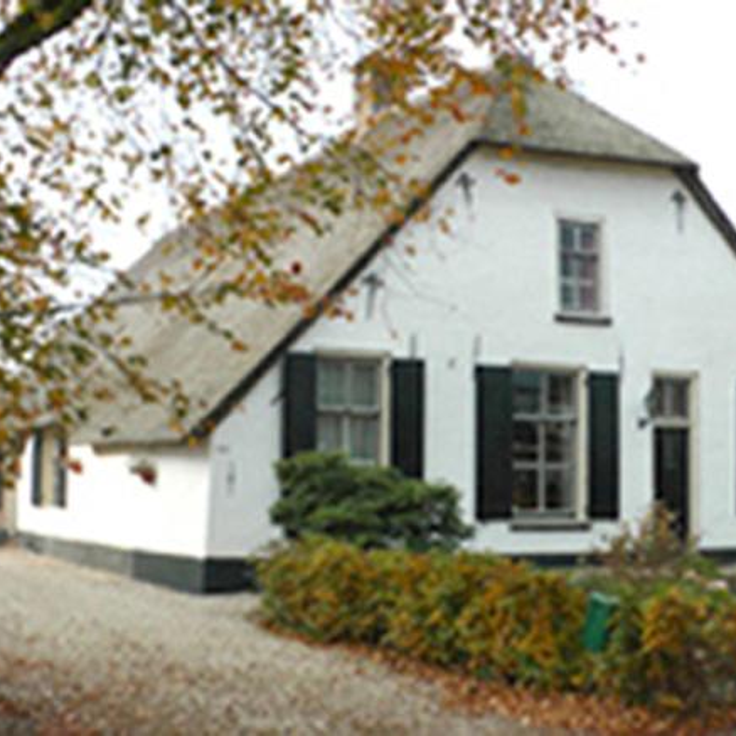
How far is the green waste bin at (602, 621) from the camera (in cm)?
914.8
